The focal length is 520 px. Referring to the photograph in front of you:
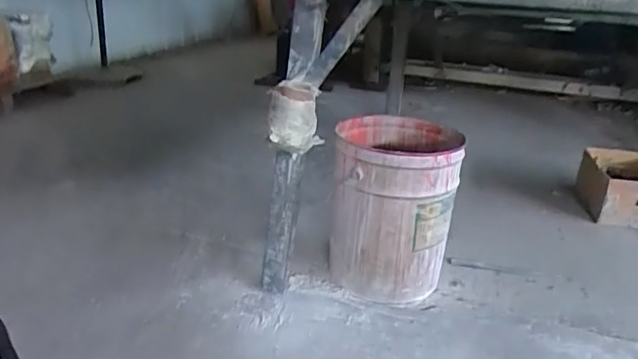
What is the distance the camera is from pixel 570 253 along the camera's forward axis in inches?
60.00

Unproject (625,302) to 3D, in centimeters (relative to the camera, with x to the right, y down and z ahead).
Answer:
(75.8, 30.4, 128.6)

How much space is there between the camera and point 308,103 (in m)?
1.034

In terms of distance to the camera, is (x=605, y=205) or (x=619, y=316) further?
(x=605, y=205)

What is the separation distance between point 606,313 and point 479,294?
298 millimetres

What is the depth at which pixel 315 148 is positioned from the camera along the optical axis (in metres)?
1.212

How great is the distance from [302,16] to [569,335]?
93.6 centimetres

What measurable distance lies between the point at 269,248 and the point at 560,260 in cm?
84.7

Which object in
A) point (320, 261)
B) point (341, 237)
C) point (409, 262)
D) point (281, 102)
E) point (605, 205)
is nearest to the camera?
point (281, 102)

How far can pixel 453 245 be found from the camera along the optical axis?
1.505m

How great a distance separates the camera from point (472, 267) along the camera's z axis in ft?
4.646

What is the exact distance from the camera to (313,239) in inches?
57.91

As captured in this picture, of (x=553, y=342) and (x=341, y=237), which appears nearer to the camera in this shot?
(x=553, y=342)

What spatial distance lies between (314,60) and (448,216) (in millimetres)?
481

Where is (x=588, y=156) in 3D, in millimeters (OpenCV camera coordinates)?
(1077, -93, 2077)

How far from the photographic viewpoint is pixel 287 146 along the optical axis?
42.74 inches

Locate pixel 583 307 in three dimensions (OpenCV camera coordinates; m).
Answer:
(0.651, 0.315, 1.280)

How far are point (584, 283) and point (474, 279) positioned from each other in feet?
0.943

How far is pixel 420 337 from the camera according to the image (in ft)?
3.711

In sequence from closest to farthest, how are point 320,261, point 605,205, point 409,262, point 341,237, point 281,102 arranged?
point 281,102 < point 409,262 < point 341,237 < point 320,261 < point 605,205

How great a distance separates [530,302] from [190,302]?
83.8 cm

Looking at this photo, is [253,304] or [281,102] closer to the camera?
[281,102]

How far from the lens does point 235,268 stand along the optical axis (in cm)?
138.7
